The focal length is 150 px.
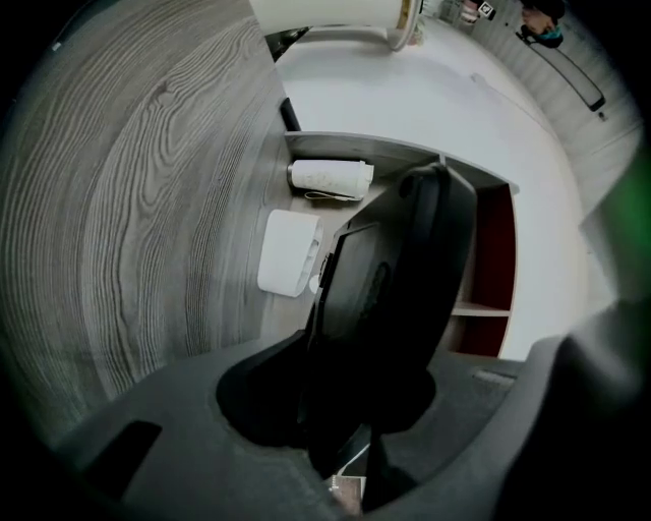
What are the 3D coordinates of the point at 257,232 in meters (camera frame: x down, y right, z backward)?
(-0.049, -0.126, -0.269)

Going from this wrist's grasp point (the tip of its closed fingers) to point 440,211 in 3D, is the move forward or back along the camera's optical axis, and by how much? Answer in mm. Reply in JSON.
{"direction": "back", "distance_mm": 63}

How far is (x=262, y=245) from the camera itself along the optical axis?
0.963 ft

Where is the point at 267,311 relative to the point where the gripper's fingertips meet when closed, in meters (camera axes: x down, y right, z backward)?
(0.077, -0.152, -0.242)

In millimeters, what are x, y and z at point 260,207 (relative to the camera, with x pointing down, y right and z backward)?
(-95, -119, -262)

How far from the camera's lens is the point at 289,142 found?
11.62 inches

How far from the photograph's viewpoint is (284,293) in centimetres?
30.4

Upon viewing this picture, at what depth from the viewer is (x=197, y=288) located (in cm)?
15.4

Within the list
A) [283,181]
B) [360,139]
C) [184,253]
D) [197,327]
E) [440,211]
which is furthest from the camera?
[283,181]

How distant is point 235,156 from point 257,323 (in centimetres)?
32.0

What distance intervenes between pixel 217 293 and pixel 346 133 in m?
0.367

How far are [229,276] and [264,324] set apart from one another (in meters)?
0.191

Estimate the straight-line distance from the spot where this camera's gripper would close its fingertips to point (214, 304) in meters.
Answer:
0.181

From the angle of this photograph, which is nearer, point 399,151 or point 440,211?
point 440,211

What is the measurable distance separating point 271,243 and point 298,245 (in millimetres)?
56

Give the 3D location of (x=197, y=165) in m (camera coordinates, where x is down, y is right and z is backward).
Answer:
(-0.101, -0.138, -0.121)

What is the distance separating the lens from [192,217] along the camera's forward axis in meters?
0.134

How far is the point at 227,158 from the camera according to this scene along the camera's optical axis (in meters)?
0.158

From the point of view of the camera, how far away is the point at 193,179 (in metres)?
0.122

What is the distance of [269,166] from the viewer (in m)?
0.257

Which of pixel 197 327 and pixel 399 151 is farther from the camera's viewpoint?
pixel 399 151

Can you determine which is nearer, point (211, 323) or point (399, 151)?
point (211, 323)

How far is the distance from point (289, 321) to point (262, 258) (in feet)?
0.606

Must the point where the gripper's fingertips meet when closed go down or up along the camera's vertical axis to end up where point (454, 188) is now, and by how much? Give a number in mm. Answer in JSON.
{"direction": "up", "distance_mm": 81}

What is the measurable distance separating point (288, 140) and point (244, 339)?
0.432 m

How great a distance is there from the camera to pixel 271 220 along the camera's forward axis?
29.7 centimetres

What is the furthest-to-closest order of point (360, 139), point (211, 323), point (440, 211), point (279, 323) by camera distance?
point (279, 323), point (360, 139), point (211, 323), point (440, 211)
